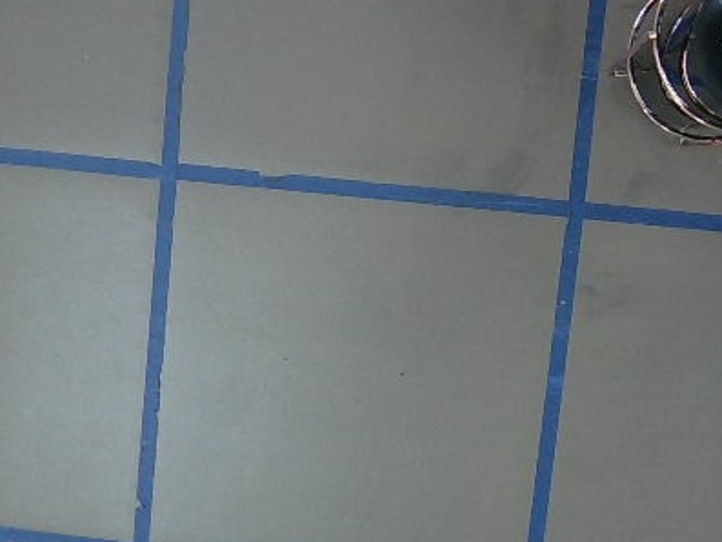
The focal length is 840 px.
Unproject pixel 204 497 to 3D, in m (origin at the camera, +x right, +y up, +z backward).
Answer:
(-0.097, -0.142, -0.539)

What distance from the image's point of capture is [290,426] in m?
0.53

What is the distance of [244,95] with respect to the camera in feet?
1.67

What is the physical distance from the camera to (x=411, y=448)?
0.52 meters

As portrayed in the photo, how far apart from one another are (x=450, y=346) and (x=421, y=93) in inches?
6.02

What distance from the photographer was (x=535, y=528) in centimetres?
51.5

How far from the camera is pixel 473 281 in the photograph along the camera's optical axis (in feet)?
1.65

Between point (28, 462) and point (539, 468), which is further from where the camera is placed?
point (28, 462)

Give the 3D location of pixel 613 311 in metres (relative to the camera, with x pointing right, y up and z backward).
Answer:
(0.152, -0.025, -0.495)

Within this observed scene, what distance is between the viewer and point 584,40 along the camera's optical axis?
18.92 inches

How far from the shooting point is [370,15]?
19.49 inches

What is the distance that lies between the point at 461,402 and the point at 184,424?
173 millimetres

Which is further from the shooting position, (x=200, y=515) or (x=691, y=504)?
(x=200, y=515)

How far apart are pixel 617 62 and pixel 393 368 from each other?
0.740ft

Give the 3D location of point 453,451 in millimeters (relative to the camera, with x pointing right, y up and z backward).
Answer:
(57, -112, -516)

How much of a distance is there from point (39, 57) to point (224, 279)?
0.568ft

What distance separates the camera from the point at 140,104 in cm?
51.8

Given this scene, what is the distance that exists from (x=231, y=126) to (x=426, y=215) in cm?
12.8

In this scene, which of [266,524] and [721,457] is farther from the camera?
[266,524]

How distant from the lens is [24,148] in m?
0.53

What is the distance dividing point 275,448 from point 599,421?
0.20m
